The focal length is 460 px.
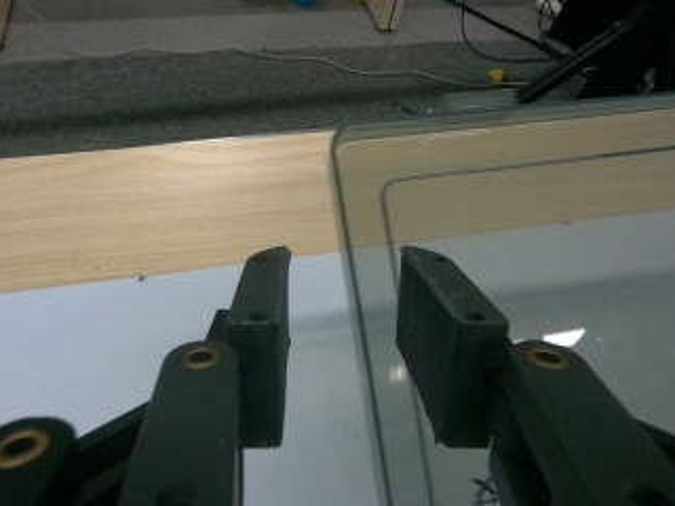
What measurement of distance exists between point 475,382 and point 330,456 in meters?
0.11

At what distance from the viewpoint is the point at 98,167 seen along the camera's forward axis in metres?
0.24

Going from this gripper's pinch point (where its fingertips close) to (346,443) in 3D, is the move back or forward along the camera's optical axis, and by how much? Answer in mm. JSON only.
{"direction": "forward", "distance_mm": 48}

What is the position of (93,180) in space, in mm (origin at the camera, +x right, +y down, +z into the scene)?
(-130, -39, 235)

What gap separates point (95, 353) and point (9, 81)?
53.56 inches

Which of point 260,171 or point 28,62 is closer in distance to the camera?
point 260,171

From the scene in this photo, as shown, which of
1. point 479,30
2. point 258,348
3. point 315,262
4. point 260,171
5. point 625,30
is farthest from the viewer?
point 479,30

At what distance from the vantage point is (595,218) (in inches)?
10.49

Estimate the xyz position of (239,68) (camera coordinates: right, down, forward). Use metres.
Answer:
(-0.289, -0.541, 1.324)

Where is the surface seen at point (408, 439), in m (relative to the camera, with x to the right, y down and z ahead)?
(0.025, 0.066, 0.163)

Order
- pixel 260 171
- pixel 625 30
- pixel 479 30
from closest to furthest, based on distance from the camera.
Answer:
pixel 260 171 < pixel 625 30 < pixel 479 30

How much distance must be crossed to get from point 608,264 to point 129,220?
0.23 metres

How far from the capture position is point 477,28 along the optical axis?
1.62 meters

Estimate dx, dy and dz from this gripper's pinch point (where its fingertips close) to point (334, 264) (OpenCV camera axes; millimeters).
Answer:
(-4, -2, 89)

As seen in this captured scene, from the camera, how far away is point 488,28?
1624 millimetres

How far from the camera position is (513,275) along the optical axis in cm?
21.2

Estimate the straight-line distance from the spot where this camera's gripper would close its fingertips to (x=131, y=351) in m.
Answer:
0.10

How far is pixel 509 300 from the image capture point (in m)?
0.20

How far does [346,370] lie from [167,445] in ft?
0.41

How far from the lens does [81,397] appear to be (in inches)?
6.15

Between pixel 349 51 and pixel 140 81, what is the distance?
639mm

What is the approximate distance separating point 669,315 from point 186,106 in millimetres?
1218

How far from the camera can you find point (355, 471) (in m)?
0.16

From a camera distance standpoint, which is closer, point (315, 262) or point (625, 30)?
point (315, 262)

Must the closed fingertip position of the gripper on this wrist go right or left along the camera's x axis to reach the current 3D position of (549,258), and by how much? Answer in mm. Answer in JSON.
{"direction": "right", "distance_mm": 97}

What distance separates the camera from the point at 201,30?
1398mm

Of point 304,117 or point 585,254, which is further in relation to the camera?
point 304,117
